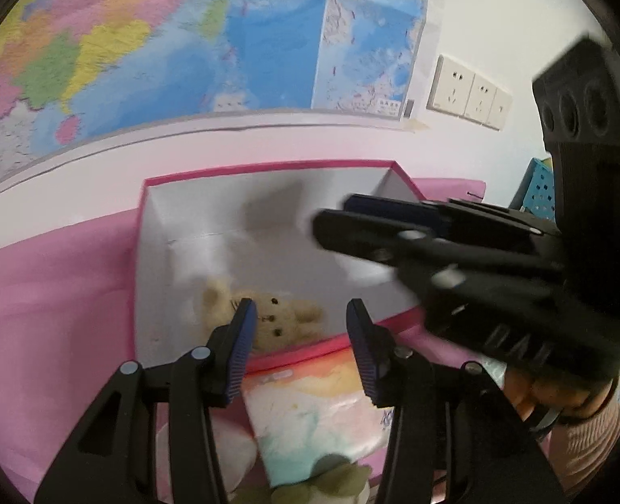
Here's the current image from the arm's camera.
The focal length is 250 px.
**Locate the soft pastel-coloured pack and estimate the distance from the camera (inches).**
column 310, row 413, 5.4 inches

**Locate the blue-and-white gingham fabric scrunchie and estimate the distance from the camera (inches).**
I can't see the blue-and-white gingham fabric scrunchie here.

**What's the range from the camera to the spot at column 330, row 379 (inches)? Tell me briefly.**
Estimated at 6.3 inches.

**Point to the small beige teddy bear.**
column 278, row 318

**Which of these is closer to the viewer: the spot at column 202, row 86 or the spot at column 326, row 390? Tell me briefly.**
That's the spot at column 326, row 390.

